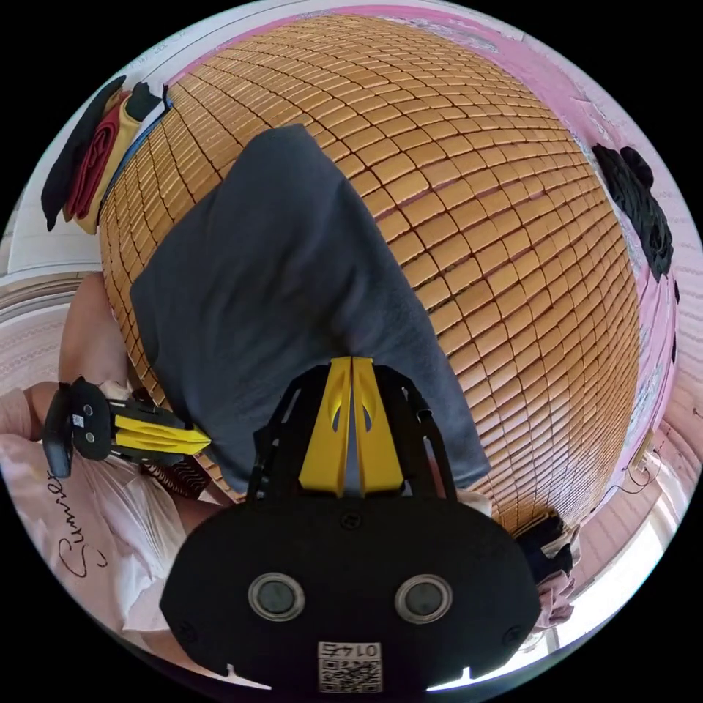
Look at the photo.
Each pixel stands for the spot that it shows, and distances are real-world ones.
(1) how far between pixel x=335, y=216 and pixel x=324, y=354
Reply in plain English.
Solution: Around 4.4 in.
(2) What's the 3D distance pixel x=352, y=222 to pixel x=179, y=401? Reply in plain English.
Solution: About 10.0 in, straight-line.
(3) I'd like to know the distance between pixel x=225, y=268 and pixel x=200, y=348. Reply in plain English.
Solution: I get 3.1 in.
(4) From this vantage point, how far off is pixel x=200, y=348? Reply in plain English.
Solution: Approximately 6.4 in.
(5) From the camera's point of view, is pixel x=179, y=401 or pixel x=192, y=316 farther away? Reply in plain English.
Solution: Pixel x=179, y=401 is the more distant one.
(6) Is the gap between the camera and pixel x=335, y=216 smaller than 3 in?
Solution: no
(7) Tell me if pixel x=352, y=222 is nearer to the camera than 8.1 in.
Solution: yes
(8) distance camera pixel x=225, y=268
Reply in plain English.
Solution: Somewhere near 5.6 in.
